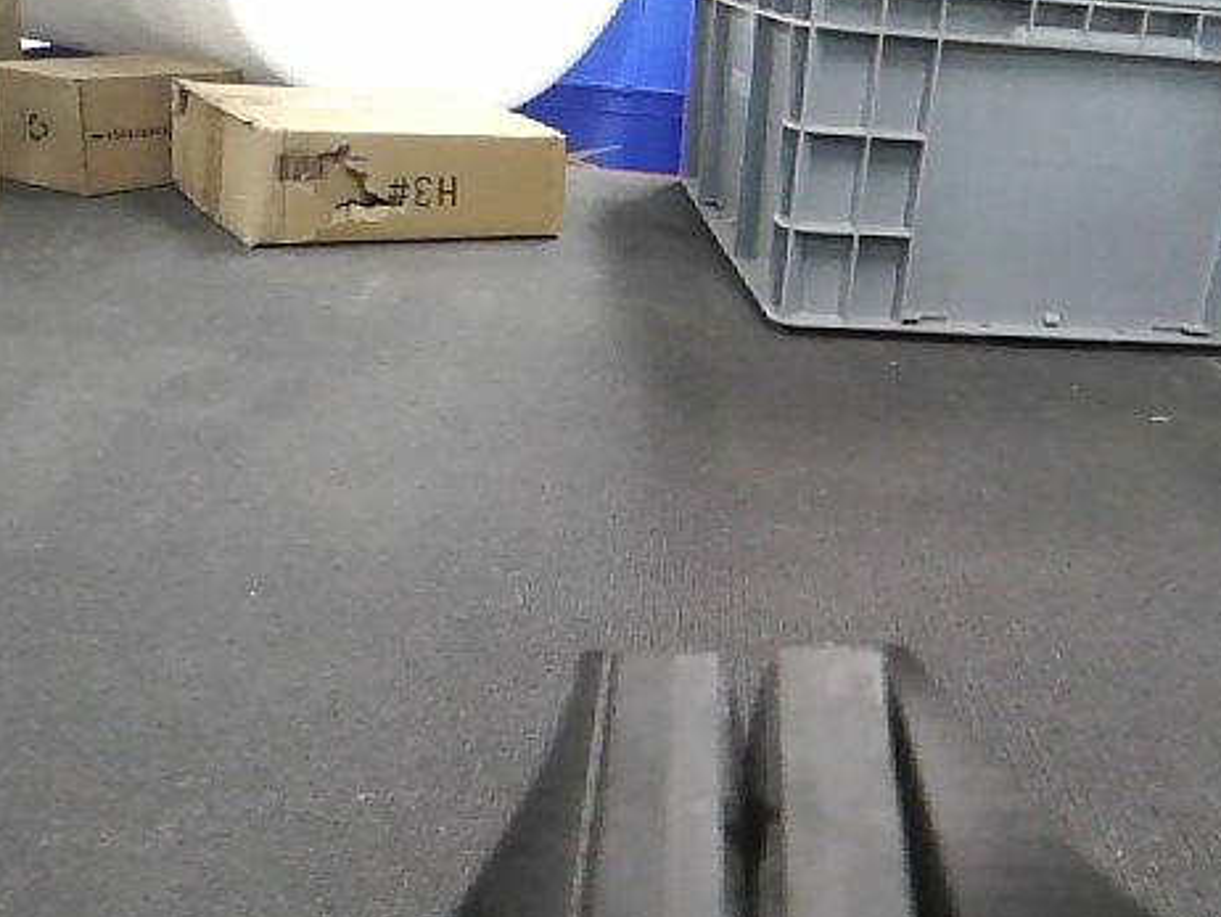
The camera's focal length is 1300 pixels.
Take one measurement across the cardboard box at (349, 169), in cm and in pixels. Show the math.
Real span ≈ 32.8 cm
Opposite edges: (175, 161), (563, 180)
Span in the image = √((563 − 175)² + (180 − 161)²) = 388 px
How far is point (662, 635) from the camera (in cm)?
48.7
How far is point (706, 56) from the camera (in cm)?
133.0
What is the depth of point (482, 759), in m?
0.403
